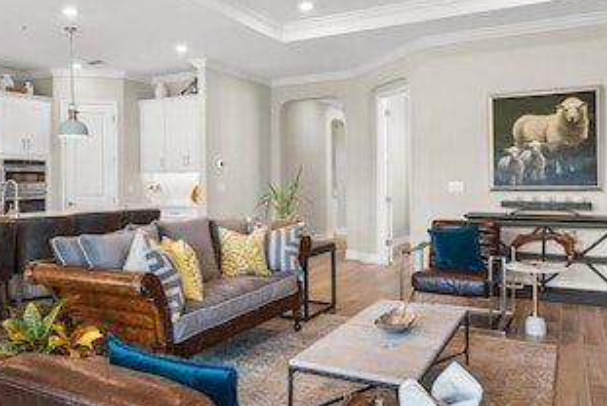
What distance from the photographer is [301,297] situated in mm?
4787

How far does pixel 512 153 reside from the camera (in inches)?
241

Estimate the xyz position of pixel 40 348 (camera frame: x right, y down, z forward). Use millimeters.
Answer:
(-1340, 732, 2762)

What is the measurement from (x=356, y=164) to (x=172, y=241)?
4.67m

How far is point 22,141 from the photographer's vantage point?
7.19 m

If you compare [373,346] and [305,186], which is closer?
[373,346]

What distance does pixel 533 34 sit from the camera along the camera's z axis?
19.5 ft

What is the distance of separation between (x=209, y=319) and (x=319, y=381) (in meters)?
0.77

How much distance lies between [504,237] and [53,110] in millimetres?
6030

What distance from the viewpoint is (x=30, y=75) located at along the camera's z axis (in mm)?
7704

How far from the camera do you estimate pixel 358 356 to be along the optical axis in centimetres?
270

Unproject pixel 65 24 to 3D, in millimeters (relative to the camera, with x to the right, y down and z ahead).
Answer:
(-2423, -1815, 5391)

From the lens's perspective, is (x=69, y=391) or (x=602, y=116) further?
(x=602, y=116)

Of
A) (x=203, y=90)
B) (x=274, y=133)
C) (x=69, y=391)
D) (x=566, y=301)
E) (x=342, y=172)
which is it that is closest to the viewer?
(x=69, y=391)

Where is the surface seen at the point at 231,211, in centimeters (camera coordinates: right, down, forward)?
(-107, 11, 801)

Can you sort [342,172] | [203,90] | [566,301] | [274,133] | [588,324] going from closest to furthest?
1. [588,324]
2. [566,301]
3. [203,90]
4. [274,133]
5. [342,172]

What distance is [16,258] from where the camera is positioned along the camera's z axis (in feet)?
14.6

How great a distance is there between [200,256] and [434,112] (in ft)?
11.5

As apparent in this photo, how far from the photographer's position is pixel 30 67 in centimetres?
739

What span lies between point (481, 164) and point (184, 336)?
414cm

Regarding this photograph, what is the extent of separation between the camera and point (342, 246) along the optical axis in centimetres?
974

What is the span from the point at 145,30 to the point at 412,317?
13.5 ft

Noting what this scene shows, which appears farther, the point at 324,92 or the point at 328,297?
the point at 324,92
